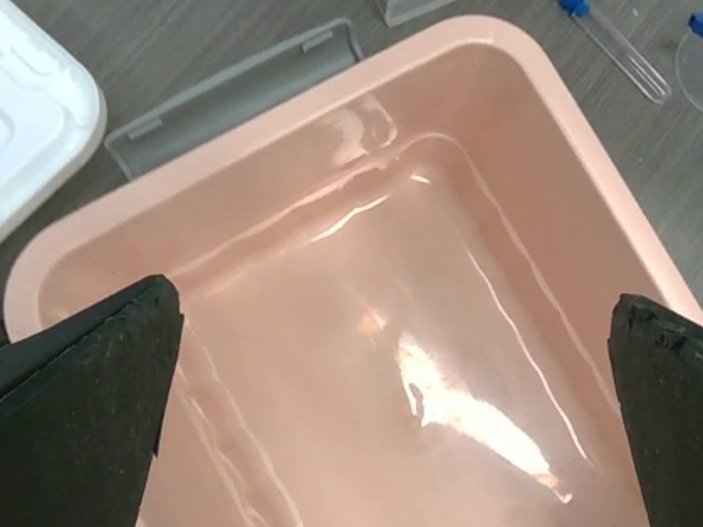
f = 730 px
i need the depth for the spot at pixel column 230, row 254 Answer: 375 millimetres
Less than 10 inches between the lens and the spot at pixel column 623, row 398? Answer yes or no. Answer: yes
